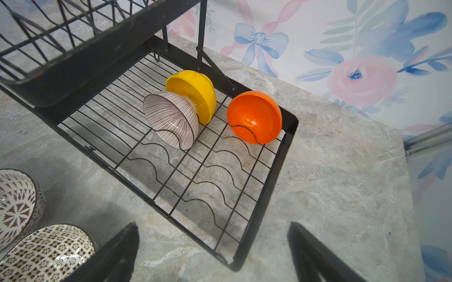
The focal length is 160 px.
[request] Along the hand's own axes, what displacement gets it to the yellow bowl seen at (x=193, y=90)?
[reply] To get to the yellow bowl seen at (x=193, y=90): 1.3 inches to the left, 1.5 inches up and 8.8 inches forward.
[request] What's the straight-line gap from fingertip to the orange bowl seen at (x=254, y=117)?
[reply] Close to 10.7 inches.
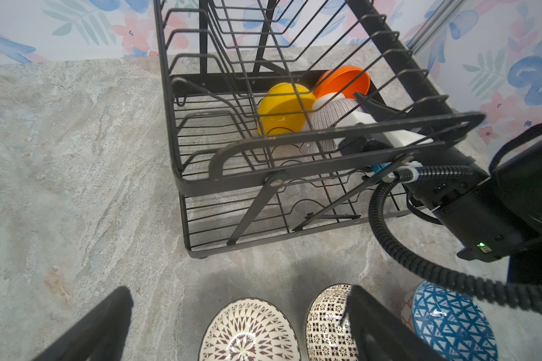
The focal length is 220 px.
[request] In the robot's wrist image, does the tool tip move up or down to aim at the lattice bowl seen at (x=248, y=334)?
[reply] Camera frame says down.
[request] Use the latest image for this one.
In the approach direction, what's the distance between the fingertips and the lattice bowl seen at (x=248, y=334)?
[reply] About 4.2 inches.
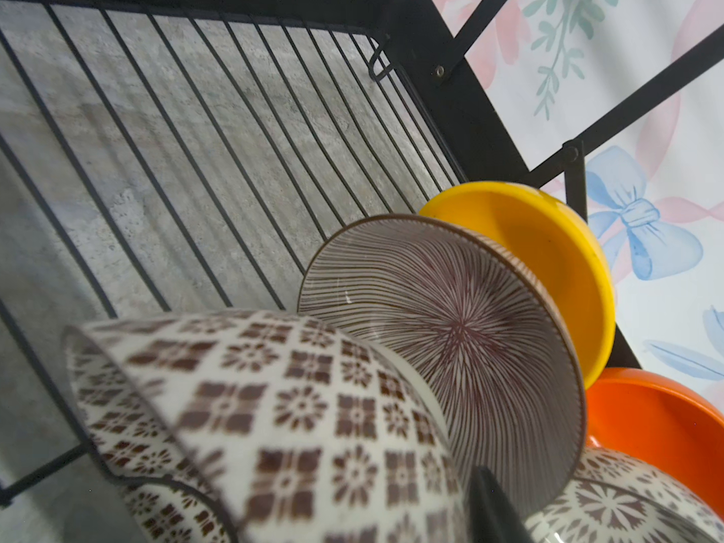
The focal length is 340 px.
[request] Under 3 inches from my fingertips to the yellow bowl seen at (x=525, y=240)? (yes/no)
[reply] No.
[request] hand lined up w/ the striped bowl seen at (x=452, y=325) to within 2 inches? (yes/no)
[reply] Yes.
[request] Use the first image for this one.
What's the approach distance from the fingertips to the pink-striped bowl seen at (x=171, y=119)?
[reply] 9.9 inches or so.
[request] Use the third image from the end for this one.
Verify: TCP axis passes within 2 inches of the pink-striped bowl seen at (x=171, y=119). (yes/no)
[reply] No.
